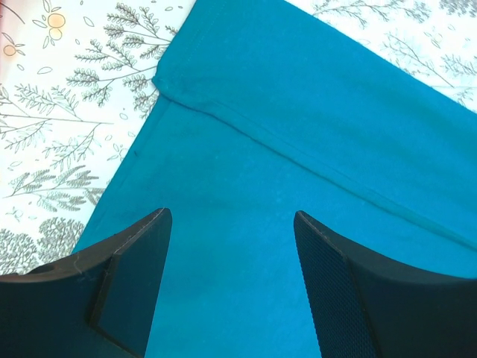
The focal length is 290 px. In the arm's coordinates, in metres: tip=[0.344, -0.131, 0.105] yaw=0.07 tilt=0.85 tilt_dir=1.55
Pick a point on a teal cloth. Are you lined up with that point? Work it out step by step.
Teal cloth: at (279, 118)
Going straight down, the gripper lands at: (220, 200)
Gap right in the image ≈ 0.046 m
Gap up in the image ≈ 0.066 m
Image right, in the arm's axes = (cos(yaw), sin(yaw)) = (cos(0.07), sin(0.07)) = (0.998, 0.070)
Image up, in the arm's axes = (-sin(yaw), cos(yaw)) = (-0.070, 0.998)
Move = gap right × image right + gap up × image up = 0.046 × (0.998, 0.070) + 0.066 × (-0.070, 0.998) = (0.041, 0.069) m
Target = tip + move = (0.344, -0.131) + (0.041, 0.069) = (0.385, -0.062) m
Distance to move = √(0.041² + 0.069²) = 0.080 m
Lined up (within 0.02 m)? 0.080 ≥ 0.02, so no
